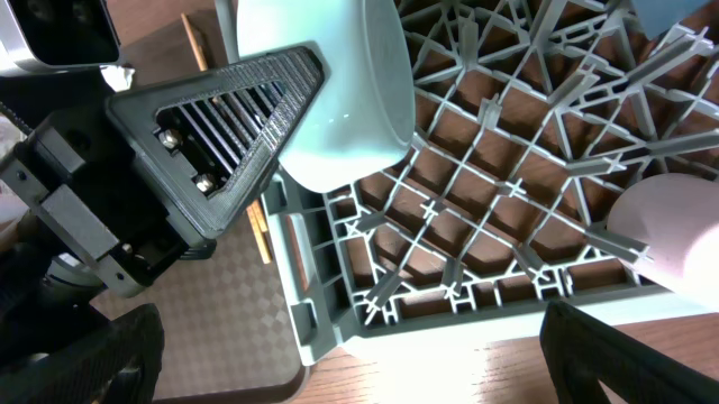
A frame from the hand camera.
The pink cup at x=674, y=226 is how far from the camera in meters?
0.196 m.
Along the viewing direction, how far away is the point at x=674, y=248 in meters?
0.190 m.
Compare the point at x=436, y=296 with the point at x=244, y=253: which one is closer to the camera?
The point at x=436, y=296.
